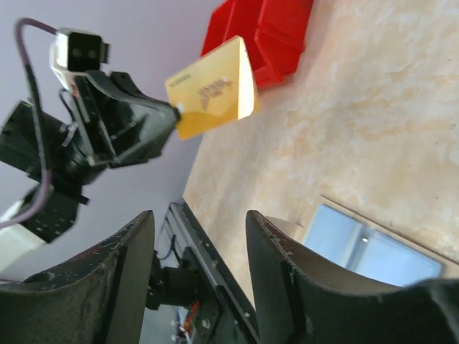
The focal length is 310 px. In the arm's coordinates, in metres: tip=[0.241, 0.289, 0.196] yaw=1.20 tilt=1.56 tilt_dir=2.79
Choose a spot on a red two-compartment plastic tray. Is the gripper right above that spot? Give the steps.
Red two-compartment plastic tray: pixel (268, 20)
Where the gripper would land: (433, 279)
Error right in the picture ≈ -0.016 m
Error up in the picture ≈ 0.335 m
Picture right, in the arm's axes = (cos(yaw), sin(yaw)) = (cos(1.20), sin(1.20)) = (0.362, 0.932)
Picture up, in the arm's axes = (-sin(yaw), cos(yaw)) = (-0.932, 0.362)
Move = error right · picture right + error up · picture up = -0.016 · (0.362, 0.932) + 0.335 · (-0.932, 0.362) = (-0.318, 0.106) m
New position = tip + move = (0.241, 0.289) + (-0.318, 0.106) = (-0.077, 0.395) m
Distance to move = √((-0.318)² + 0.106²) = 0.335 m
Lined up (within 0.02 m)? 0.335 ≥ 0.02, so no
